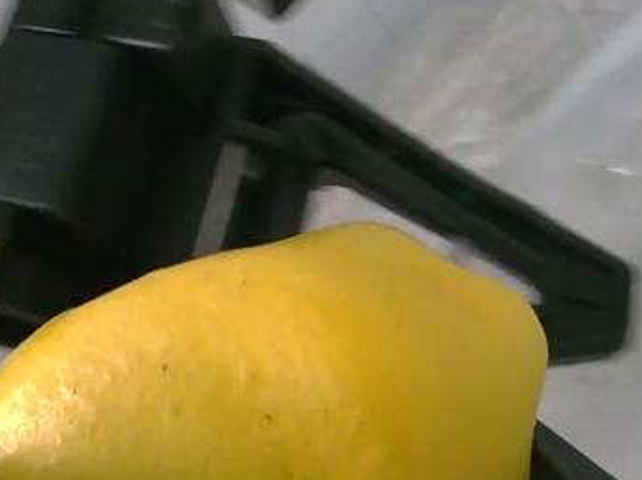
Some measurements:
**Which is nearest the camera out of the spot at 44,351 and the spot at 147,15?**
The spot at 44,351

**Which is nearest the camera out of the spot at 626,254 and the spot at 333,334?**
The spot at 333,334

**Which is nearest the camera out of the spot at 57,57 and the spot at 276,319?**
The spot at 276,319

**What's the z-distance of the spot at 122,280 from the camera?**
4.8 inches

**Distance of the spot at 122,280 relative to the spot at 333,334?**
2.3 inches

